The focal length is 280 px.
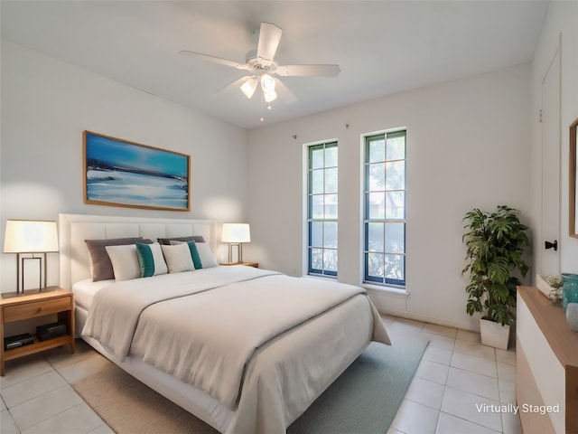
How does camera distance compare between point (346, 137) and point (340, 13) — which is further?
point (346, 137)

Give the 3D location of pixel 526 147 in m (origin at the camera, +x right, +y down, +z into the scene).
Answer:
(2.46, -0.71, 2.93)

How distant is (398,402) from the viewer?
1978 millimetres

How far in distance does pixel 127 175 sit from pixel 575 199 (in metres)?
4.09

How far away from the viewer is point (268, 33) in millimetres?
2045

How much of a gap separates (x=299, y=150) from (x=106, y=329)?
344 centimetres

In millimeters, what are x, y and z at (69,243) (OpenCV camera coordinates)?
(-2259, 275, 2916)

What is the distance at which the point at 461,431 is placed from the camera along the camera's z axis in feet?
5.61

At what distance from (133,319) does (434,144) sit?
11.8 ft

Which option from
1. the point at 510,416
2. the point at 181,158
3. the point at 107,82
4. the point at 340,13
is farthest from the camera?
the point at 181,158

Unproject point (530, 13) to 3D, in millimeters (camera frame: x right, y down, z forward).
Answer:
(1891, -1594, 2213)

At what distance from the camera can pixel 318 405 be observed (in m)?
1.93

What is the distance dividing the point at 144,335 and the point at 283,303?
0.97m

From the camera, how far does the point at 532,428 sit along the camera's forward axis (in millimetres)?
1281

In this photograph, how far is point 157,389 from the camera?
1898 millimetres

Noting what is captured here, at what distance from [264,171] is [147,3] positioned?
3.00 metres

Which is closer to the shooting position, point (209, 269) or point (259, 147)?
point (209, 269)

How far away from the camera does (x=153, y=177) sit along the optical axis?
3.76 m

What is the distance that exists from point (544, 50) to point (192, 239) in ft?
13.4

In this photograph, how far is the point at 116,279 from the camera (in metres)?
2.80

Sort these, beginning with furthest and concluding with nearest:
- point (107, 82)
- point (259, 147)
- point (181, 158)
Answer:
1. point (259, 147)
2. point (181, 158)
3. point (107, 82)

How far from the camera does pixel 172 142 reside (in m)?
3.97

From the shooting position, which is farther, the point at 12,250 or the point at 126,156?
the point at 126,156
